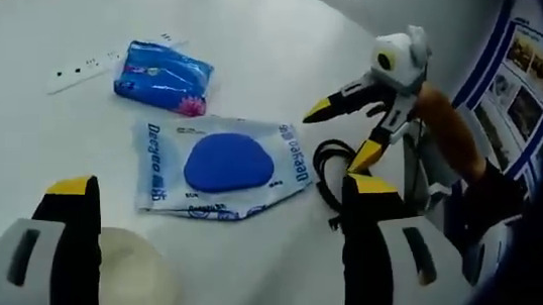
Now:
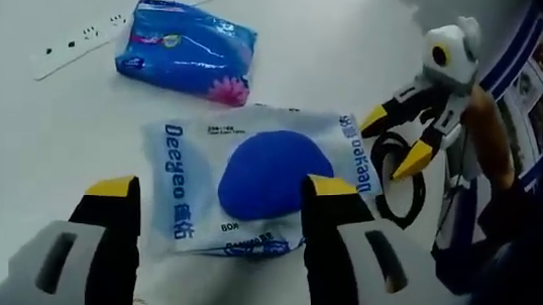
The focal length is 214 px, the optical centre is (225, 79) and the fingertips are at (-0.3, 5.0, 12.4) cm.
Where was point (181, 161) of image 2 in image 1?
[158, 148]
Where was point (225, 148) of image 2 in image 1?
[189, 142]
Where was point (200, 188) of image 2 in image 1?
[171, 167]
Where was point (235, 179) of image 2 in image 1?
[197, 163]
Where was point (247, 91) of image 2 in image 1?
[205, 106]
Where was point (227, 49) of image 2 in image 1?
[191, 78]
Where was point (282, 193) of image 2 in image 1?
[231, 174]
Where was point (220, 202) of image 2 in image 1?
[185, 178]
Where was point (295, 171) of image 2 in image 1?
[243, 161]
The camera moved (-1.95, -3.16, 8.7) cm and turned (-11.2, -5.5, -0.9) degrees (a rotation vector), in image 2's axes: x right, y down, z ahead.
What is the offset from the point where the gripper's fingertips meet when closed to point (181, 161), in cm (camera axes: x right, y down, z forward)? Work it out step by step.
Same point in image 1: (158, 148)
Lens distortion: small
Without the rotation = (158, 148) rotated by (11.2, 5.5, 0.9) degrees = (182, 102)
Disparity in y = 102 - 161 = -59 px
Pixels from centre = 102 - 79 = 23 px
Depth = (focal length * move down - pixels from centre * move ahead) / disparity = (214 * (-3.16) - 23 * 8.7) / (-59) = (-676.24 - 200.1) / (-59) = -876.34 / (-59) = 14.9 cm
Right of the camera: about -3.2 cm
Down from the camera: about 6.1 cm
Offset = (right, down, depth) - fingertips = (-3.2, 6.1, 14.9) - (-0.3, 5.0, 12.4) = (-2.9, 1.1, 2.5) cm
Is that point where the fingertips would close? no
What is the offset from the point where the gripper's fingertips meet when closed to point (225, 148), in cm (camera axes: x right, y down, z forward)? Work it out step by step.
Same point in image 1: (189, 142)
Lens distortion: small
Without the rotation = (189, 142) rotated by (11.2, 5.5, 0.9) degrees = (210, 98)
Disparity in y = 98 - 148 = -50 px
Pixels from centre = 98 - 79 = 19 px
Depth = (focal length * move down - pixels from centre * move ahead) / disparity = (214 * (-3.16) - 19 * 8.7) / (-50) = (-676.24 - 165.3) / (-50) = -841.54 / (-50) = 16.8 cm
Right of the camera: about 0.0 cm
Down from the camera: about 5.7 cm
Offset = (right, down, depth) - fingertips = (0.0, 5.7, 16.8) - (-0.3, 5.0, 12.4) = (0.3, 0.7, 4.4) cm
Is that point where the fingertips would close? no
